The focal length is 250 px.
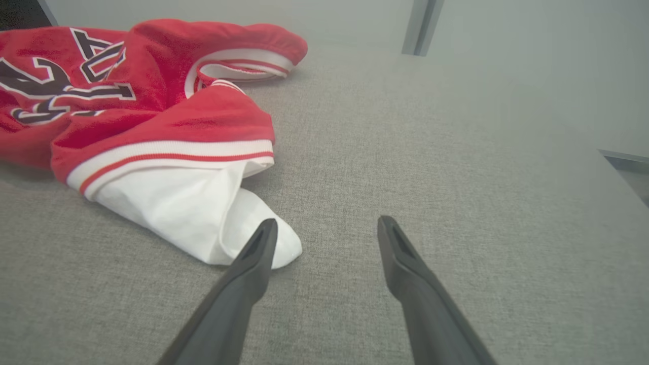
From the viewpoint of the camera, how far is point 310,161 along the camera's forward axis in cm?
18.2

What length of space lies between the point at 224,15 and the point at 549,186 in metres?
0.748

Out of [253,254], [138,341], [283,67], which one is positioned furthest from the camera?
[283,67]

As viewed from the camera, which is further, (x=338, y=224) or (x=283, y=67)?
(x=283, y=67)

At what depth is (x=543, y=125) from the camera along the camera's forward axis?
0.253 m

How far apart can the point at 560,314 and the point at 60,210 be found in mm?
296

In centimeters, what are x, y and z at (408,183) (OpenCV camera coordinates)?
(6.0, -1.4, 17.8)

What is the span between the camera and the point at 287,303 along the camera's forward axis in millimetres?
127

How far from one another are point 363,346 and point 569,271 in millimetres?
137

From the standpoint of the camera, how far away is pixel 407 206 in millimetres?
166

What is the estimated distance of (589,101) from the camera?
25.97 inches

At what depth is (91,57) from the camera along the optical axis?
0.624ft

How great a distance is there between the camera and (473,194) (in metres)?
0.178

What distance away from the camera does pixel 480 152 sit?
20.9cm

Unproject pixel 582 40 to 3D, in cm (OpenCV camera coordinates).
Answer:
(61.6, -39.0, 55.6)

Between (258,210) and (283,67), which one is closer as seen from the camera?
(258,210)

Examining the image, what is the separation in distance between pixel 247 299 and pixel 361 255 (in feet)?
0.267

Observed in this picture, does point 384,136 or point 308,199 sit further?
point 384,136

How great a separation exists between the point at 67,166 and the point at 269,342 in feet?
0.445

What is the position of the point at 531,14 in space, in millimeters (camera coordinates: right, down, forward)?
(468, -428, 536)

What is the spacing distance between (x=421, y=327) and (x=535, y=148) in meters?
0.241

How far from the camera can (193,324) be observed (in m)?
0.060

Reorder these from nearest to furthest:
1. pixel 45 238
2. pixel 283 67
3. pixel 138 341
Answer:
pixel 138 341
pixel 45 238
pixel 283 67
